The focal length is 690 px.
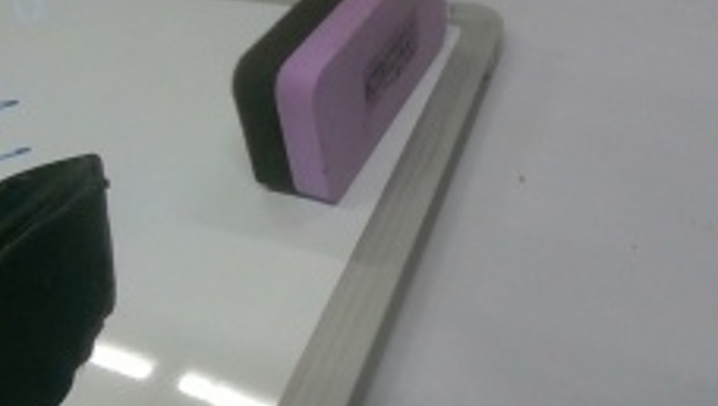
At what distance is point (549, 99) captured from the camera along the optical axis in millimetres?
264

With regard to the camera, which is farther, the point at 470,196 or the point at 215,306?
the point at 470,196

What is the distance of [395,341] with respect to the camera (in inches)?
7.51

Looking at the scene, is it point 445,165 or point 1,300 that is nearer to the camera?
point 1,300

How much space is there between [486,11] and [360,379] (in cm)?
18.6

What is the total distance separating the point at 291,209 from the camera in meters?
0.227

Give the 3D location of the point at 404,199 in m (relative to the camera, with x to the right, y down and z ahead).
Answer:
(0.015, -0.001, 0.224)

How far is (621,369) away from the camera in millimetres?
181

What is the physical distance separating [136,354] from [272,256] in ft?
0.156

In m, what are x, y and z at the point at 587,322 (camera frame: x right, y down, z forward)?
(0.064, 0.033, 0.192)

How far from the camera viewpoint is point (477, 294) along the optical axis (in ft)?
0.661

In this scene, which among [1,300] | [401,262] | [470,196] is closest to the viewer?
[1,300]

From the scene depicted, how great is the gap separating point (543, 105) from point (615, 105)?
0.091ft

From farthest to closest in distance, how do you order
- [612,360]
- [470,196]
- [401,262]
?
[470,196]
[401,262]
[612,360]

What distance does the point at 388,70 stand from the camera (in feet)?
0.778

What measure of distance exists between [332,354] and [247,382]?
0.077 feet

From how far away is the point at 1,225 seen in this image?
7.0cm

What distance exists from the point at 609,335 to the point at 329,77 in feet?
0.349

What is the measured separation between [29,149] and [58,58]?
0.218 feet

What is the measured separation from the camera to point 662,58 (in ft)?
0.915

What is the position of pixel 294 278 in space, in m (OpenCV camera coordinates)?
(-0.019, 0.022, 0.208)

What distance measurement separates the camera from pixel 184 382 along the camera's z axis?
186 millimetres

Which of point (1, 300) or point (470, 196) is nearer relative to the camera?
point (1, 300)
